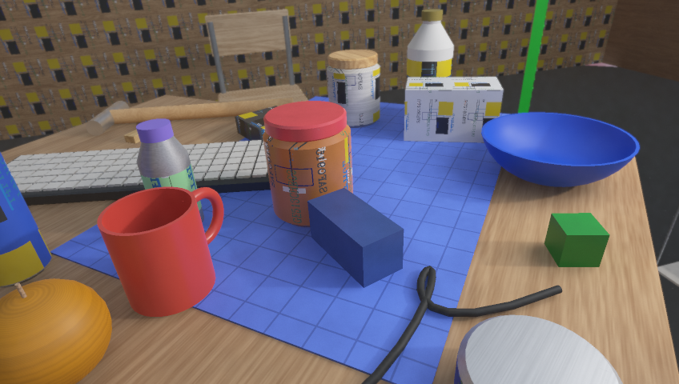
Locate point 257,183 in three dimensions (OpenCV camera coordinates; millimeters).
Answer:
(-96, -10, 480)

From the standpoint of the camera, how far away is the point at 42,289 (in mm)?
255

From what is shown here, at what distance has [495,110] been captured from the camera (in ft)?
1.80

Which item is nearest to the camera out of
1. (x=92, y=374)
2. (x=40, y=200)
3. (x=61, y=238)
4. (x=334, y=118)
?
(x=92, y=374)

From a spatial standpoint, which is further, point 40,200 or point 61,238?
point 40,200

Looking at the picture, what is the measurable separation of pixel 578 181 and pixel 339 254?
0.26 m

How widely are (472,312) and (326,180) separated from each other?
0.17 m

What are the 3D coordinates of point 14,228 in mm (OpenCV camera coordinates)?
(-274, 31, 345)

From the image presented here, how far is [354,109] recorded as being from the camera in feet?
2.07

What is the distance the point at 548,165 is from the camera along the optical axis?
1.341ft

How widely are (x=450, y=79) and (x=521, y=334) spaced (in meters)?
0.43

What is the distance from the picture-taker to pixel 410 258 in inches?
14.32

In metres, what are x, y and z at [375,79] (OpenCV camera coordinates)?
(0.054, -0.171, 0.623)

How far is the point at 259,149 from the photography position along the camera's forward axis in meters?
0.56

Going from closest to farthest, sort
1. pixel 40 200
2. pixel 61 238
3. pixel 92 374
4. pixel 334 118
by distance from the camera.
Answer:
pixel 92 374 < pixel 334 118 < pixel 61 238 < pixel 40 200

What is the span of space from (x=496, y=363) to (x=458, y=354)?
0.02 m

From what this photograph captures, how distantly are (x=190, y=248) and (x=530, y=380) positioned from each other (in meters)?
0.24

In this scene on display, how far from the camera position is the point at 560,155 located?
20.27 inches

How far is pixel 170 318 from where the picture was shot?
0.32 metres

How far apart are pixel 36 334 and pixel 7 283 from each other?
16.6 cm

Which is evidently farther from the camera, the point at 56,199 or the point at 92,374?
the point at 56,199

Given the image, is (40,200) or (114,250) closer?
(114,250)

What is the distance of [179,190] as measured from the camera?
33.5 centimetres
